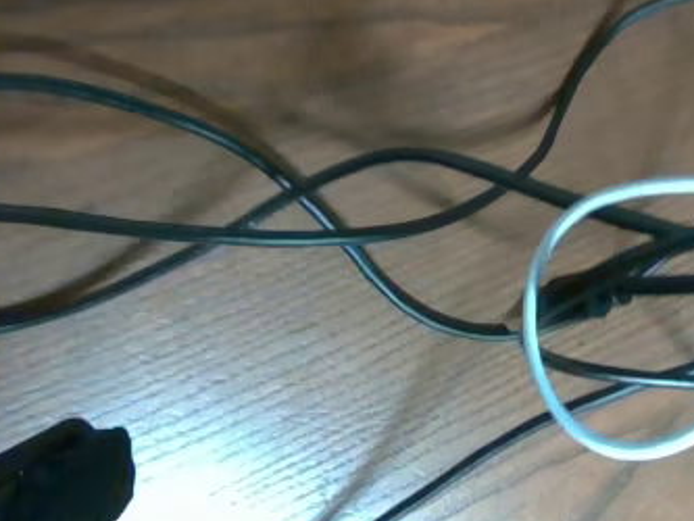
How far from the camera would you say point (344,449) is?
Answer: 9.6 inches.
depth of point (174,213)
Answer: 8.8 inches.
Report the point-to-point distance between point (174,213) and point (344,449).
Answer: 3.9 inches.
